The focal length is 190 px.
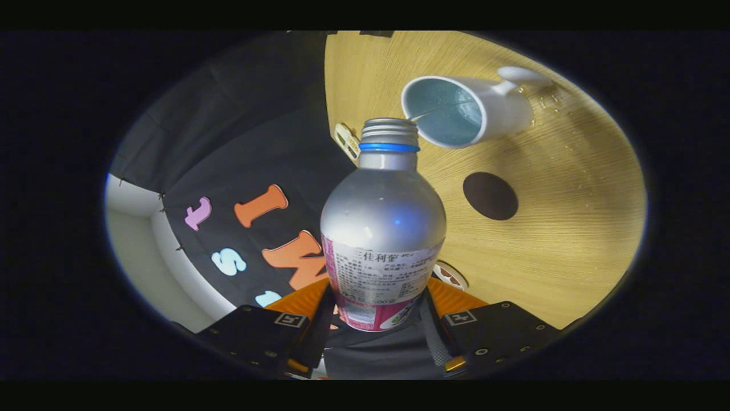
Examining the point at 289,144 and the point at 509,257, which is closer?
the point at 509,257

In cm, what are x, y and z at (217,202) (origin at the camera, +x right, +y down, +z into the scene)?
(-61.7, -4.7, 57.3)

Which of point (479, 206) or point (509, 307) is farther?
point (479, 206)

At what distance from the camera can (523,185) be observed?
128 millimetres

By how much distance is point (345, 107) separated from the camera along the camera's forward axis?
337 millimetres

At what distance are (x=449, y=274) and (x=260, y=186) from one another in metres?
0.715

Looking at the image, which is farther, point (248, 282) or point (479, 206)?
point (248, 282)

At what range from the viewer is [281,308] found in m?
0.089

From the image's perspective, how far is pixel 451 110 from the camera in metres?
0.104

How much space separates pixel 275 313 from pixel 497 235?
0.256m

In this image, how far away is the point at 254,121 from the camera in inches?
21.29

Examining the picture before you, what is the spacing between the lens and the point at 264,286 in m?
0.666

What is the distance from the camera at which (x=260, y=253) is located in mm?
645

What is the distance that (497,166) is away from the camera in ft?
0.480

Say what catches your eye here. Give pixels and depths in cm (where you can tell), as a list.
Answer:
- dark round coaster (490, 196): 17.9 cm
- wooden table (570, 217)
- handle (516, 77)
- bottle (382, 228): 7.6 cm
- blue ring (389, 146)
- small tag (347, 141)

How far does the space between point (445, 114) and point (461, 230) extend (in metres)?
0.239

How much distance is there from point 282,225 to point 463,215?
0.619 meters

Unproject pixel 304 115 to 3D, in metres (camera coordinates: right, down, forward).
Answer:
(-0.255, -0.437, 0.602)
